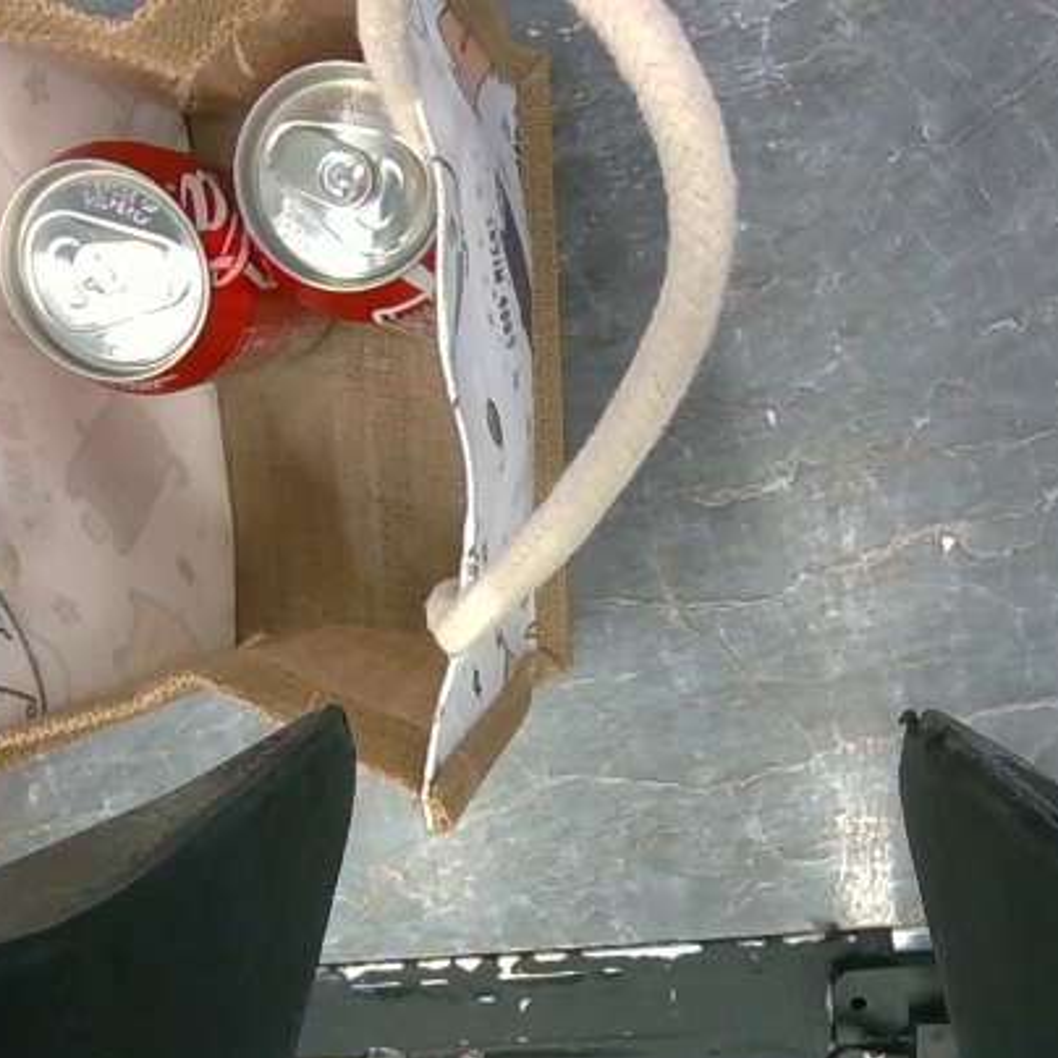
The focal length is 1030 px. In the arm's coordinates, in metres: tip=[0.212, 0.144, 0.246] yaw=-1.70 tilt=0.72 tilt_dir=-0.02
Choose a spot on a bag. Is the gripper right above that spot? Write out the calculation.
Bag: pixel (378, 504)
Spot straight below the gripper: (689, 567)
Error right in the picture ≈ -0.116 m
Error up in the picture ≈ 0.023 m
Picture right, in the arm's axes = (cos(yaw), sin(yaw)) = (cos(-1.70), sin(-1.70)) = (-0.129, -0.992)
Picture up, in the arm's axes = (-sin(yaw), cos(yaw)) = (0.992, -0.129)
Move = error right * picture right + error up * picture up = -0.116 * (-0.129, -0.992) + 0.023 * (0.992, -0.129) = (0.038, 0.112) m
Goal = tip + move = (0.212, 0.144) + (0.038, 0.112) = (0.250, 0.256) m
Length of the move = sqrt(0.038^2 + 0.112^2) = 0.118 m
Lined up (within 0.02 m)? 0.118 >= 0.02, so no
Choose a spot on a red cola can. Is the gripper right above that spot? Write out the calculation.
Red cola can: pixel (140, 281)
Spot straight below the gripper: (689, 567)
Error right in the picture ≈ -0.136 m
Error up in the picture ≈ 0.086 m
Picture right, in the arm's axes = (cos(yaw), sin(yaw)) = (cos(-1.70), sin(-1.70)) = (-0.129, -0.992)
Picture up, in the arm's axes = (-sin(yaw), cos(yaw)) = (0.992, -0.129)
Move = error right * picture right + error up * picture up = -0.136 * (-0.129, -0.992) + 0.086 * (0.992, -0.129) = (0.103, 0.124) m
Goal = tip + move = (0.212, 0.144) + (0.103, 0.124) = (0.315, 0.268) m
Length of the move = sqrt(0.103^2 + 0.124^2) = 0.161 m
Lined up (within 0.02 m)? 0.161 >= 0.02, so no
